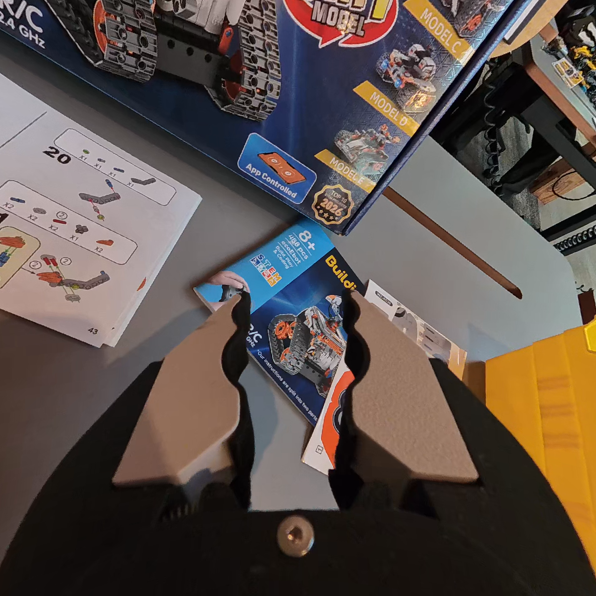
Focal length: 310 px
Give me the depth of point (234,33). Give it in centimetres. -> 18.3 centimetres
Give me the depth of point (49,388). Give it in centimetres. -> 14.9 centimetres
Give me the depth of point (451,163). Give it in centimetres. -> 45.7 centimetres
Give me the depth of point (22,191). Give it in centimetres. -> 17.8 centimetres
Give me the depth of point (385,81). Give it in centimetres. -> 19.3 centimetres
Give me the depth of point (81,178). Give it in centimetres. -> 19.6 centimetres
